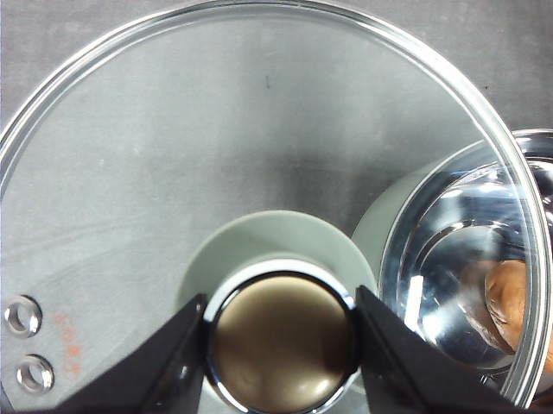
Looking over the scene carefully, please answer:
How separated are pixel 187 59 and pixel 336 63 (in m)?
0.16

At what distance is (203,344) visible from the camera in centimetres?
10.9

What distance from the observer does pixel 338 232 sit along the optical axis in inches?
5.51

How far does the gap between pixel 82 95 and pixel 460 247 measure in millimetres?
411

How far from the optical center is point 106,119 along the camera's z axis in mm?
418

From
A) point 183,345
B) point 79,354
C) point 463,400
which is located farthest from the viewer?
point 79,354

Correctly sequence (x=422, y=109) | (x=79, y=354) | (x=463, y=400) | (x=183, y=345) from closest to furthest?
(x=463, y=400) < (x=183, y=345) < (x=79, y=354) < (x=422, y=109)

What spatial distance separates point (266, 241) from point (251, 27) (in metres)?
0.38

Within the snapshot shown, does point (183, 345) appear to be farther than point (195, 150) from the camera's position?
No

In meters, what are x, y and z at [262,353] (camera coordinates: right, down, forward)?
(-0.007, 0.040, 0.106)

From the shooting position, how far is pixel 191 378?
0.333ft

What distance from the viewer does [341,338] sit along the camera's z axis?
0.353 ft

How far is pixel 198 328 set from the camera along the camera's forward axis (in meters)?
0.10

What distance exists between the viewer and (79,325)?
38.3cm

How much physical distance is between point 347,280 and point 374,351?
0.03 meters

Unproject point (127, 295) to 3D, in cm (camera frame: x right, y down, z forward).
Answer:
(-15.8, 8.8, 38.9)

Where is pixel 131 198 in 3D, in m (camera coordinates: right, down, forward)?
(-0.160, -0.008, 0.405)

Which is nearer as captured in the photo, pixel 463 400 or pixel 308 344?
pixel 463 400

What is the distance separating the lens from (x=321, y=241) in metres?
0.13

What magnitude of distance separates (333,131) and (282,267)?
330mm

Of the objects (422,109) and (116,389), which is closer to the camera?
(116,389)

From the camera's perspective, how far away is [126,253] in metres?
0.40

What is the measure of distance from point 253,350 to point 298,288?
0.02 m
